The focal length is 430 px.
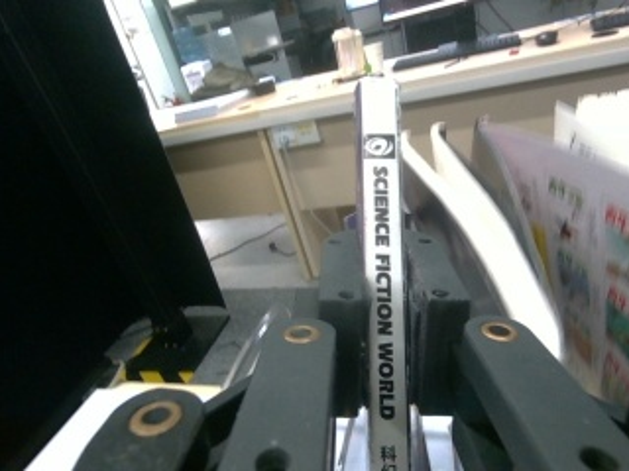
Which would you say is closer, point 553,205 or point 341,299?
point 341,299

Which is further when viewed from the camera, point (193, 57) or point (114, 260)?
point (193, 57)

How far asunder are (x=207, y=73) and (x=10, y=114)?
839 mm

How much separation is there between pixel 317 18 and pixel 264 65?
653 mm

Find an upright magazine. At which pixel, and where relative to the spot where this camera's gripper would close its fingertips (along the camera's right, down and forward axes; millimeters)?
[380, 197], offset (-2, -15, -25)

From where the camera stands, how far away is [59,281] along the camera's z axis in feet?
4.53

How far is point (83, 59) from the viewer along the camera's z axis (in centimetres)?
121.8

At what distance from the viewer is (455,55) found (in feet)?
4.80

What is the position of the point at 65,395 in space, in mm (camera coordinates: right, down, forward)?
(-791, 511, 1398)

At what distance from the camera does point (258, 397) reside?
5.6 cm

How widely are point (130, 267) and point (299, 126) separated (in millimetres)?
756

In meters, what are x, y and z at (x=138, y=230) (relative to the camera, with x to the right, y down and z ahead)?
(-0.588, -0.017, 1.466)

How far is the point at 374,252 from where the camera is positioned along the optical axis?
8.5 centimetres

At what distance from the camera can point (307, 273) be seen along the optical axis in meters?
1.83

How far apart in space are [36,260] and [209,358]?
634mm

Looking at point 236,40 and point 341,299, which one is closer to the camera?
point 341,299

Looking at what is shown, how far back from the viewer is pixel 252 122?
153.8 cm

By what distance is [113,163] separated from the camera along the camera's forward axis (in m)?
1.35
